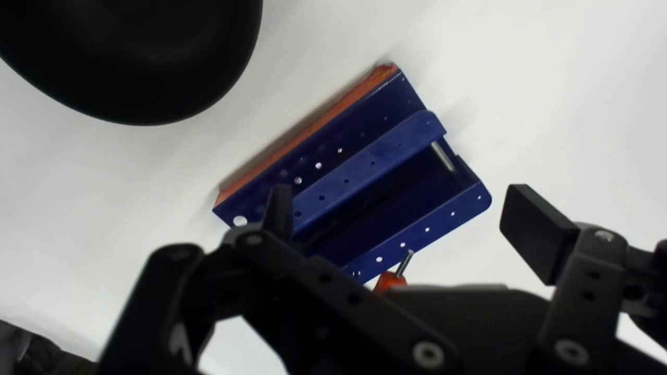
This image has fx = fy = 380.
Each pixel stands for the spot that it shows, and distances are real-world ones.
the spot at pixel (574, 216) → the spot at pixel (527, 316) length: 13 inches
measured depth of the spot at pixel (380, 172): 10 inches
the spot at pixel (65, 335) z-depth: 16 inches
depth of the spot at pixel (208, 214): 14 inches
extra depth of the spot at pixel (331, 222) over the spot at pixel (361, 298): 10 inches
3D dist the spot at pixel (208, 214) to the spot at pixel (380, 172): 7 inches
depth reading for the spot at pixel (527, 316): 3 inches
